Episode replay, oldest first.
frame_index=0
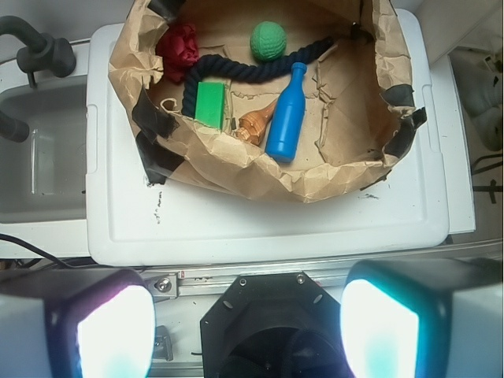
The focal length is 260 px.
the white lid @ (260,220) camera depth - 0.294 metres
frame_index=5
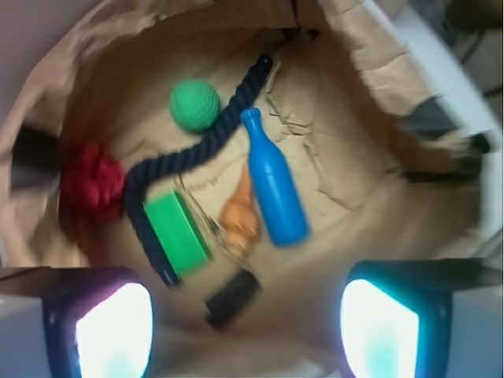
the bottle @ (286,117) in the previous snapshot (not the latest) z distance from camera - 0.271 metres
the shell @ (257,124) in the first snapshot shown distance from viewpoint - 0.275 metres
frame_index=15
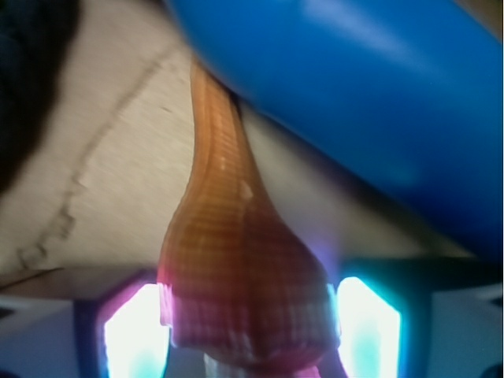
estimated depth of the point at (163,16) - 0.062 metres
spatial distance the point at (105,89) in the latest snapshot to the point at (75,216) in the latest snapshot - 0.032 metres
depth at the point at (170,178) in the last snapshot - 0.062 metres
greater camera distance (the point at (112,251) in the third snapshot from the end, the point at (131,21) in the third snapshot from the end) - the point at (112,251) in the third snapshot from the end
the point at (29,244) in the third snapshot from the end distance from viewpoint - 0.295 metres
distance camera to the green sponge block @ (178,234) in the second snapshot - 0.204 metres
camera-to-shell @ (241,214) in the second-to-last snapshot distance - 0.201 metres
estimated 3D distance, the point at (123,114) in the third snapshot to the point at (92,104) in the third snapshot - 0.008 metres
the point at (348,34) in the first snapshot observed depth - 0.295 metres
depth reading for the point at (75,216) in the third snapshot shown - 0.060 metres
